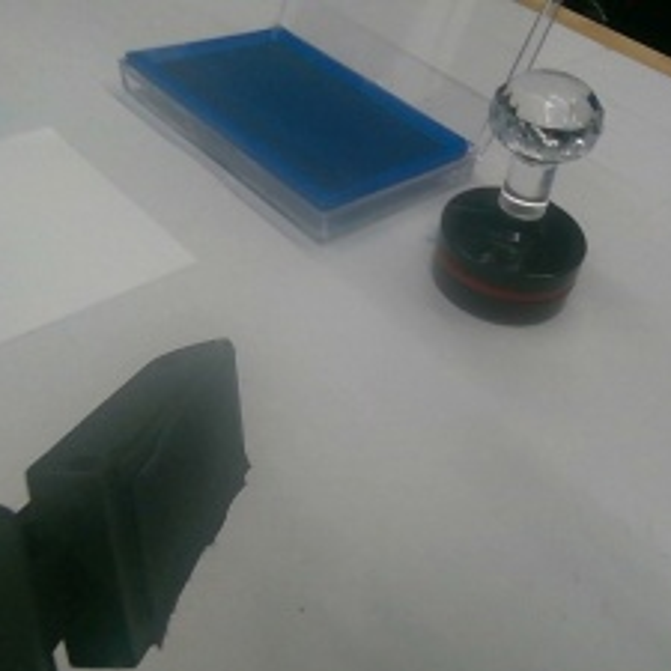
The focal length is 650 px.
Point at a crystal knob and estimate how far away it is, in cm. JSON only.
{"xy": [547, 108], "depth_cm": 19.0}
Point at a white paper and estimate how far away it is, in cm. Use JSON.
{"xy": [70, 243], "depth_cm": 21.5}
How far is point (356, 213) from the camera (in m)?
0.242
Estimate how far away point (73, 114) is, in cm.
26.8
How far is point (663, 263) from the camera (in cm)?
27.5
